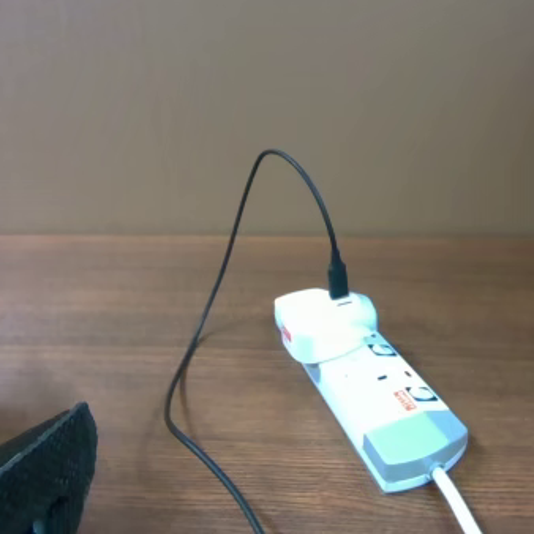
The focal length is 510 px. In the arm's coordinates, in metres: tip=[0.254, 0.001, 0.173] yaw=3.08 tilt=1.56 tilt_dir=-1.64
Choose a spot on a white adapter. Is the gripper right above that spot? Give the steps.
White adapter: at (324, 321)
Spot straight below the gripper: below the image
Error right in the image ≈ -0.013 m
Error up in the image ≈ 0.242 m
Image right, in the arm's axes = (cos(yaw), sin(yaw)) = (cos(3.08), sin(3.08)) = (-0.998, 0.062)
Image up, in the arm's axes = (-sin(yaw), cos(yaw)) = (-0.062, -0.998)
Move = error right × image right + error up × image up = -0.013 × (-0.998, 0.062) + 0.242 × (-0.062, -0.998) = (-0.002, -0.242) m
Target = tip + move = (0.254, 0.001) + (-0.002, -0.242) = (0.252, -0.241) m
Length of the move = √((-0.002)² + (-0.242)²) = 0.242 m
Lined up (within 0.02 m)? 0.242 ≥ 0.02, so no
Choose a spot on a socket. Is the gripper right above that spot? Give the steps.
Socket: at (372, 383)
Spot straight below the gripper: below the image
Error right in the image ≈ 0.020 m
Error up in the image ≈ 0.212 m
Image right, in the arm's axes = (cos(yaw), sin(yaw)) = (cos(3.08), sin(3.08)) = (-0.998, 0.062)
Image up, in the arm's axes = (-sin(yaw), cos(yaw)) = (-0.062, -0.998)
Move = error right × image right + error up × image up = 0.020 × (-0.998, 0.062) + 0.212 × (-0.062, -0.998) = (-0.033, -0.210) m
Target = tip + move = (0.254, 0.001) + (-0.033, -0.210) = (0.221, -0.209) m
Length of the move = √((-0.033)² + (-0.210)²) = 0.213 m
Lined up (within 0.02 m)? 0.213 ≥ 0.02, so no
